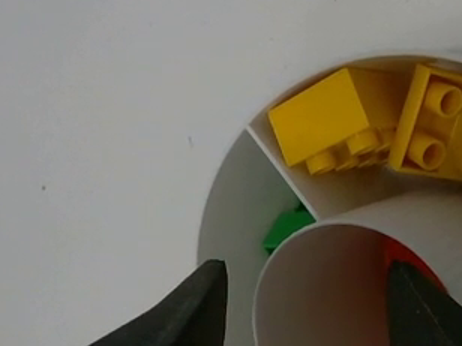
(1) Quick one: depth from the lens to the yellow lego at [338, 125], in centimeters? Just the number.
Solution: 17.4
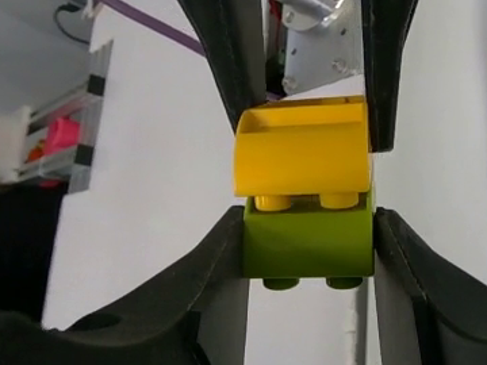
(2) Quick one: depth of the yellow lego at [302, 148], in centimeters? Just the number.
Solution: 12.3
